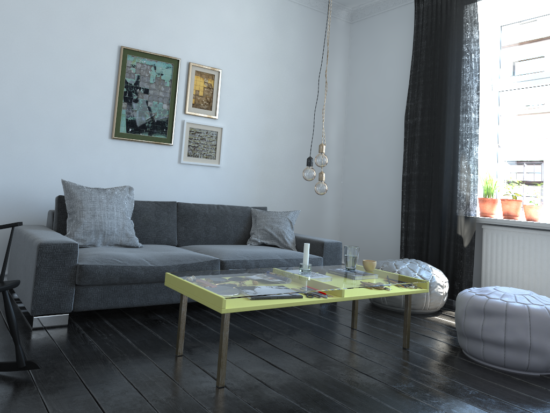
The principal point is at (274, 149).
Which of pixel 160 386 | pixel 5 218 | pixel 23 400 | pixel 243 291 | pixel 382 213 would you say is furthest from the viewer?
pixel 243 291

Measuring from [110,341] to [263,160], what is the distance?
2.72 m

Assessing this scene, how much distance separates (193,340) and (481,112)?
3.49m

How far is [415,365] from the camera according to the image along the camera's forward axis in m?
2.49

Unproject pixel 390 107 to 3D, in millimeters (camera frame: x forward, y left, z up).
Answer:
(5153, -1255, 460)

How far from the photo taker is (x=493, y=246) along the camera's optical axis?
13.4 feet

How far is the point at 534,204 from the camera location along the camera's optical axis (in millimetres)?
4286

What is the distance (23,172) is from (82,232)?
86 centimetres

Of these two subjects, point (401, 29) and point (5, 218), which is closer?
point (5, 218)

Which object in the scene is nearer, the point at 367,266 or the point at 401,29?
the point at 367,266

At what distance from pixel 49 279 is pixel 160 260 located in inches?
27.2

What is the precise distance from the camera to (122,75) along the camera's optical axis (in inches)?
162

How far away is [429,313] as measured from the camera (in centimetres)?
370

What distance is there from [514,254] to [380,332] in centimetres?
158

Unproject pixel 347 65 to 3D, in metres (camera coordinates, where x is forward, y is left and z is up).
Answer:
(5.74, -0.88, 1.02)

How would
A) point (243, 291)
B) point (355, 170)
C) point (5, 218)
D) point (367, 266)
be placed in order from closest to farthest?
point (367, 266)
point (5, 218)
point (355, 170)
point (243, 291)

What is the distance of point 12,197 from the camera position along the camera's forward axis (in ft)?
11.8

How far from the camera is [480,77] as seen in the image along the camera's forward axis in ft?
15.3

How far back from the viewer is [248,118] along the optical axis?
192 inches

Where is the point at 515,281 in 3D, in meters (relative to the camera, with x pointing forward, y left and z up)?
(3.89, -1.98, -1.08)

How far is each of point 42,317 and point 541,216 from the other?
4.01m

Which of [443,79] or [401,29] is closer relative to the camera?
[443,79]

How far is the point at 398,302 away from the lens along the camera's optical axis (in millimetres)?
3635
